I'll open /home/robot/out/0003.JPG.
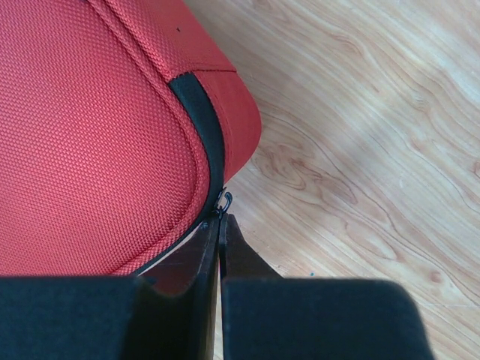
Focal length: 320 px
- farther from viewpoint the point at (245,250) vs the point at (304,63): the point at (304,63)
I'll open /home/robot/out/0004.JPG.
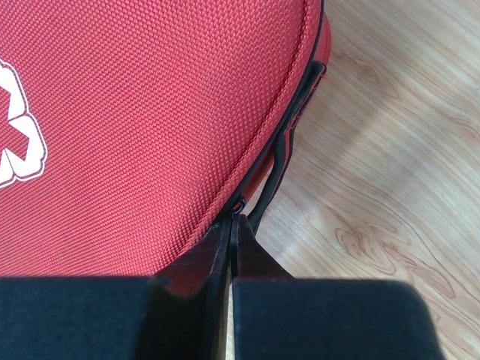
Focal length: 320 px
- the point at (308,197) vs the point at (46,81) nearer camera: the point at (46,81)
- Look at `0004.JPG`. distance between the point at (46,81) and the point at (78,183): 0.05 metres
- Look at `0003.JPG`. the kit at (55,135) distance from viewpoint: 0.12 metres
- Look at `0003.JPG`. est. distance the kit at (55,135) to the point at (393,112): 0.19 metres
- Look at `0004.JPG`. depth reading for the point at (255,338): 0.03 metres
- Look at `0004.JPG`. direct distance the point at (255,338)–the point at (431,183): 0.19 metres
